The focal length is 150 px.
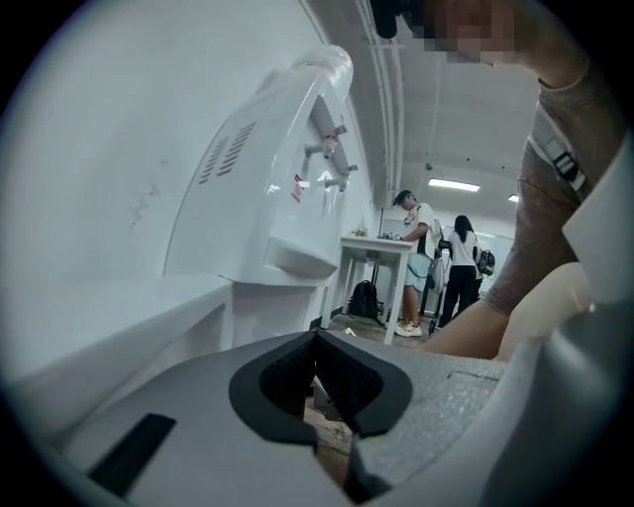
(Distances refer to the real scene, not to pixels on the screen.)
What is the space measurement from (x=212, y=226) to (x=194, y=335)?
14.2cm

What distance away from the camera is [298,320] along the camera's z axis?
1.180 feet

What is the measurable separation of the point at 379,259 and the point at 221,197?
1489 mm

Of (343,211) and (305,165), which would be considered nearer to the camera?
(305,165)

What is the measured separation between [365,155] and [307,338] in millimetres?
2799

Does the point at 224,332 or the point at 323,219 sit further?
the point at 323,219

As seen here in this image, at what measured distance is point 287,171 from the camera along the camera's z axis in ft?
0.57

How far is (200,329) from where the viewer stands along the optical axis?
0.343 ft

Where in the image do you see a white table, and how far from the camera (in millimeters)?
(376, 249), 1103 millimeters

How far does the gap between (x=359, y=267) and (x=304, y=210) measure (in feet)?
6.78

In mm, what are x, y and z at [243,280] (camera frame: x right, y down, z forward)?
(-75, 28, 141)

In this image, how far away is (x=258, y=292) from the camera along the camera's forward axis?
21.1cm

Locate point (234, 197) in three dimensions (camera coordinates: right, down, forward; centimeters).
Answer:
(-10.7, -7.2, 17.1)

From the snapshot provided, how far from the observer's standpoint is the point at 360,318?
1.78m

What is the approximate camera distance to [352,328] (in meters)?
1.33

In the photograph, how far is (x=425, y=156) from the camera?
113.89 inches

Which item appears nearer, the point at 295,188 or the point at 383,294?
the point at 295,188

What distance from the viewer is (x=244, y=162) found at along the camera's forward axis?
18.3 centimetres
